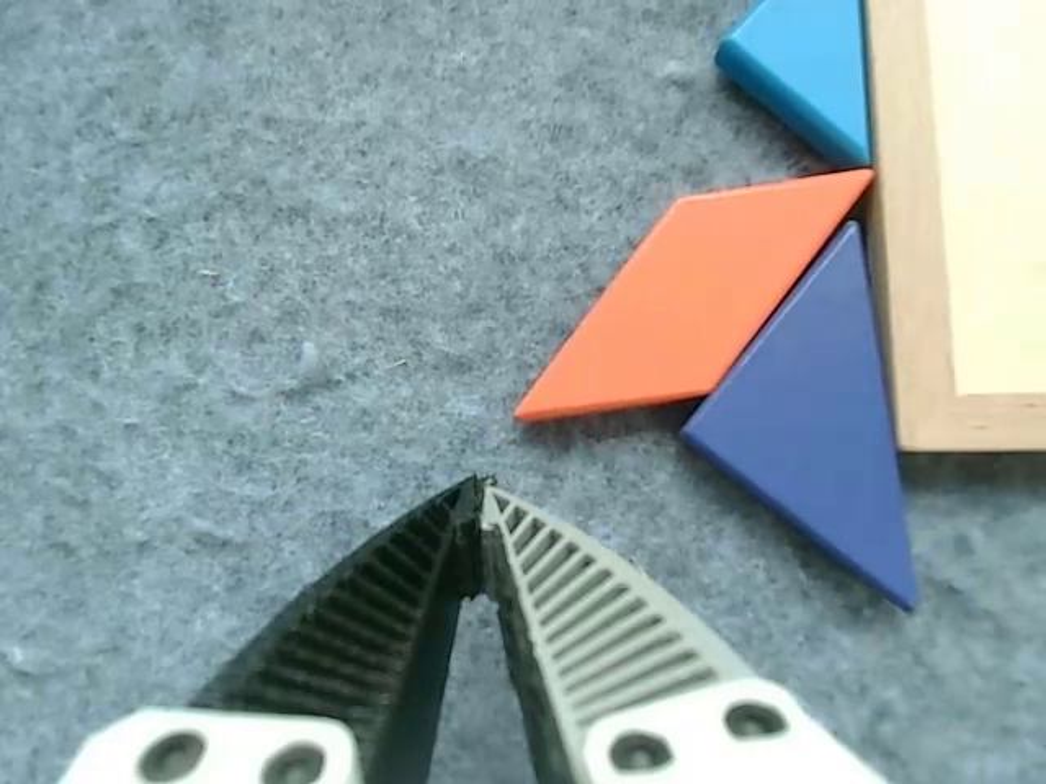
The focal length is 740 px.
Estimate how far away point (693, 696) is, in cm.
7.7
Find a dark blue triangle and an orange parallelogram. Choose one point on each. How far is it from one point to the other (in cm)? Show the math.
Dark blue triangle: at (818, 417), depth: about 12.2 cm
Orange parallelogram: at (695, 298), depth: about 12.6 cm
Gap in the image plane: about 2.8 cm
Depth gap = 12.6 - 12.2 = 0.4 cm
Distance = sqrt(gap in the image plane^2 + depth gap^2) = sqrt(2.8^2 + 0.4^2) = 2.8 cm
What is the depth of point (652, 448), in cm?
13.4
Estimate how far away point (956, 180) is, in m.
0.126
